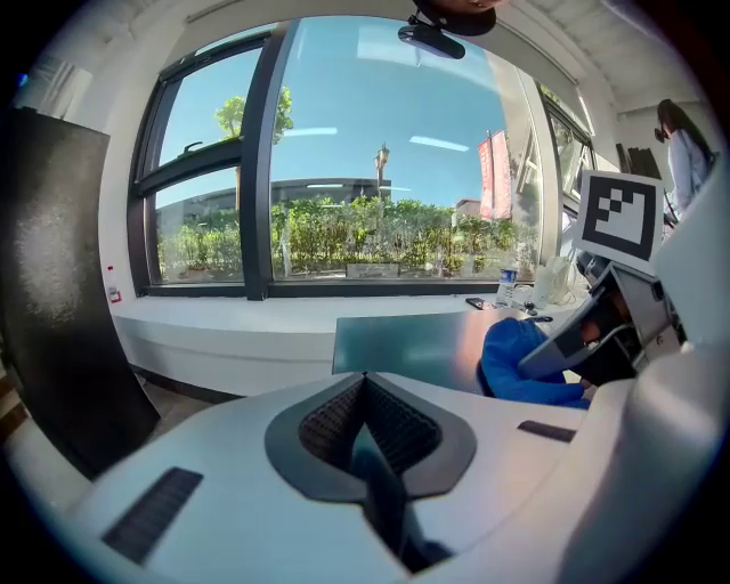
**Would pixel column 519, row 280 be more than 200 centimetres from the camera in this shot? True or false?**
false

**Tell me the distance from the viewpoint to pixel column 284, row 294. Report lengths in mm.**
~715 millimetres

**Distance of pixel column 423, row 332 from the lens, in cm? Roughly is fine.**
~26 centimetres

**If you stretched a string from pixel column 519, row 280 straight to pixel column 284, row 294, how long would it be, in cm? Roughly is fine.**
~137 centimetres

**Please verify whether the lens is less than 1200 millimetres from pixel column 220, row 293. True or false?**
true

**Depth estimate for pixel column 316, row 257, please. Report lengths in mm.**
~776 millimetres

